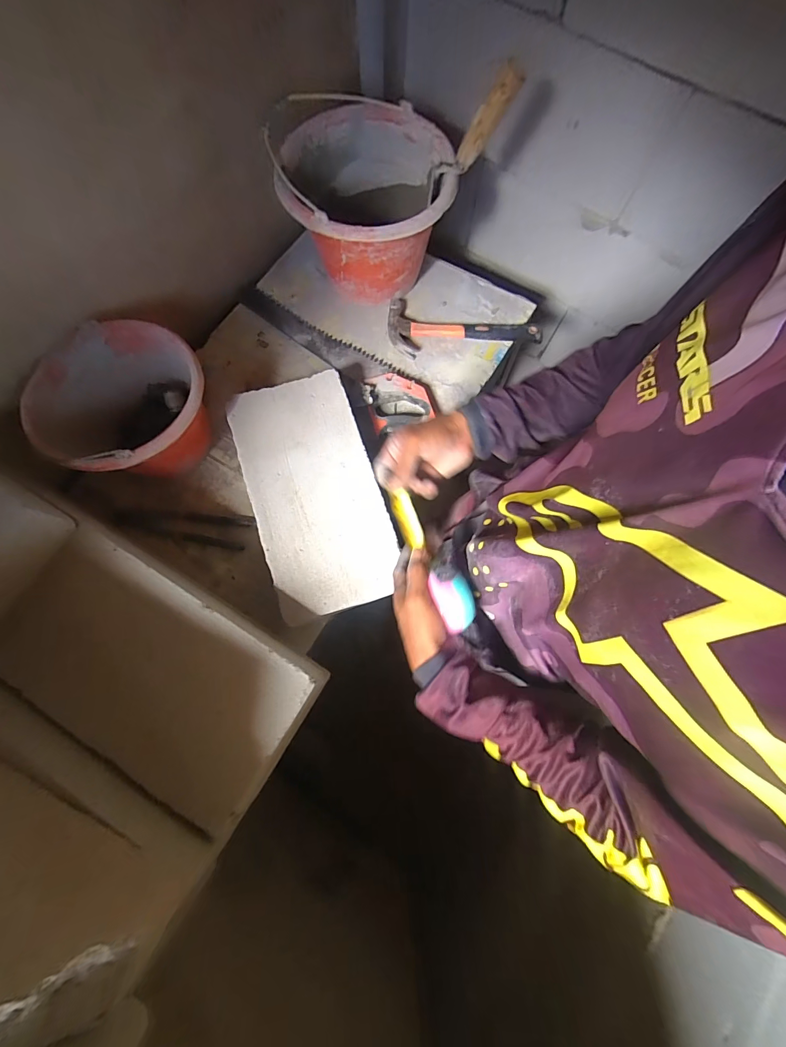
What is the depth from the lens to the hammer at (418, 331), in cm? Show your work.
Edge pixels: (388, 312), (541, 341)
Physical size parallel to the image plane ≈ 30.5 cm
Size in pixels = √((541 − 388)² + (341 − 312)²) = 156 px
Focal length ≈ 390 px
Distance from the camera = focal length × physical size / size in pixels = 390 × 30.5 / 156 = 76.2 cm
